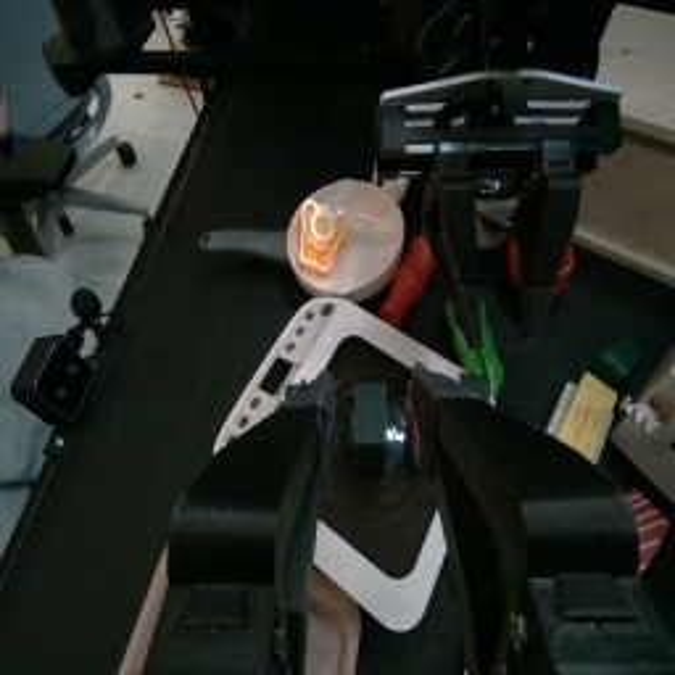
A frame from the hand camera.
Operator: Depth to the spot at column 230, row 533, please.
Robot: 2.8 inches, roughly.
Operator: If I'm looking through this camera, how far away is the spot at column 560, row 547?
Robot: It's 2.8 inches away.
Operator: Depth of the spot at column 191, row 570 from the viewer?
Robot: 2.8 inches, roughly.
Operator: Which one is more distant from the lens: the spot at column 220, row 591 or the spot at column 494, row 576?
Robot: The spot at column 494, row 576, by depth.
Operator: i need the depth for the spot at column 576, row 636
Robot: Depth: 2.6 inches.
Operator: What depth would a depth sensor at the camera report for the spot at column 209, row 591?
Robot: Depth: 2.8 inches.
Operator: What is the direct line distance between the spot at column 494, row 576 and the spot at column 209, row 591?
Robot: Somewhere around 2.8 inches.
